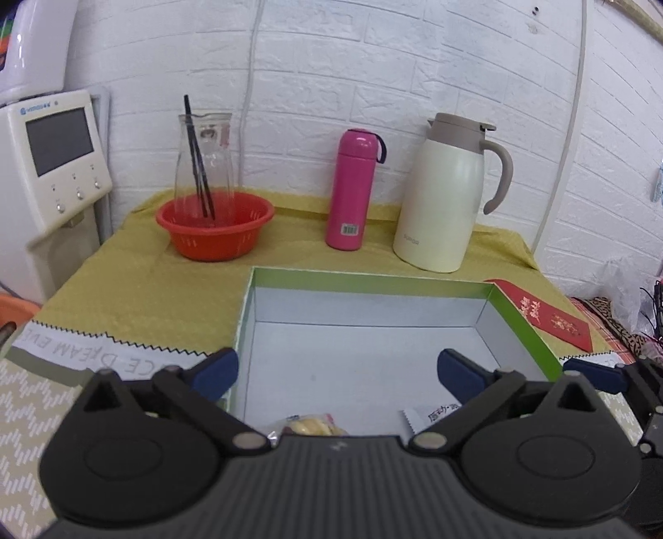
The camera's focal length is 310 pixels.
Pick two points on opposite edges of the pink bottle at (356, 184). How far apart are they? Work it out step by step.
True span: about 20.1 cm
Opposite edges: (347, 250), (365, 130)
Span in pixels = sqrt((365 - 347)^2 + (250 - 130)^2) = 121 px
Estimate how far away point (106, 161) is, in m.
0.45
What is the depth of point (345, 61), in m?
0.43
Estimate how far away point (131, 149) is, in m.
0.46
